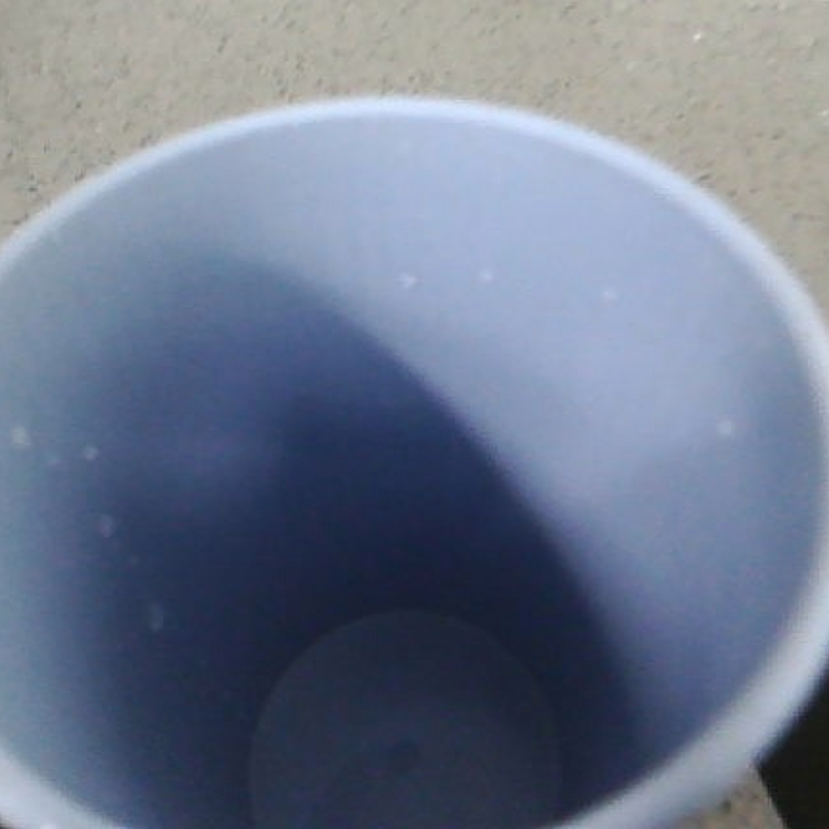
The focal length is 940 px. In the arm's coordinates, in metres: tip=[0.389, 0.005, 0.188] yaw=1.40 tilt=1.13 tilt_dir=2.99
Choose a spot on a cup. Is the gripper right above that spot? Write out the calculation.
Cup: pixel (380, 465)
Spot straight below the gripper: (439, 765)
Gap right in the image ≈ -0.006 m
Gap up in the image ≈ 0.023 m
Image right, in the arm's axes = (cos(yaw), sin(yaw)) = (cos(1.40), sin(1.40)) = (0.170, 0.985)
Image up, in the arm's axes = (-sin(yaw), cos(yaw)) = (-0.985, 0.170)
Move = gap right × image right + gap up × image up = -0.006 × (0.170, 0.985) + 0.023 × (-0.985, 0.170) = (-0.024, -0.002) m
New position = tip + move = (0.389, 0.005) + (-0.024, -0.002) = (0.365, 0.003) m
Distance to move = √((-0.024)² + (-0.002)²) = 0.024 m
Lined up (within 0.02 m)? 0.024 ≥ 0.02, so no
